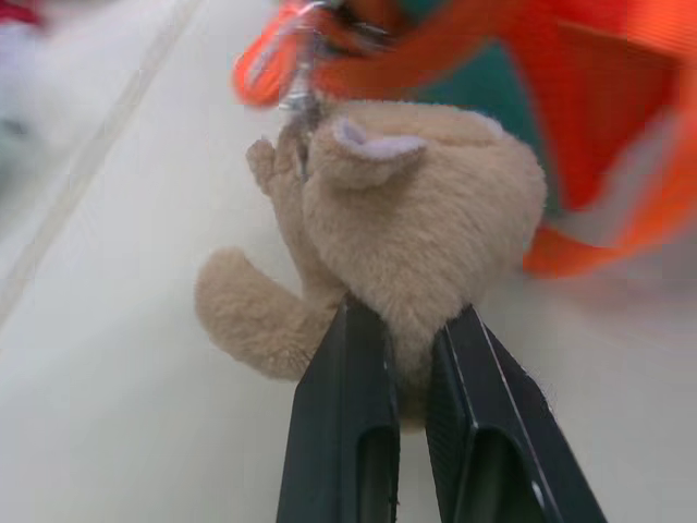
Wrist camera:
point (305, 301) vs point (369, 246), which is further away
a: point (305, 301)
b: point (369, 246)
a
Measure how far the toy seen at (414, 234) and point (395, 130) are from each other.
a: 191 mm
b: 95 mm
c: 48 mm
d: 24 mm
d
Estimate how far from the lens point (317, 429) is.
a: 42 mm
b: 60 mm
b
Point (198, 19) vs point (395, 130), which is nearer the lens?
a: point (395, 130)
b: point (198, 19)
a
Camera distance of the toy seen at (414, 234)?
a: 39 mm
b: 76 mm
b
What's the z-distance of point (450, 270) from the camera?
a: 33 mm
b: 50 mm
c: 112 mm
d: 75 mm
d
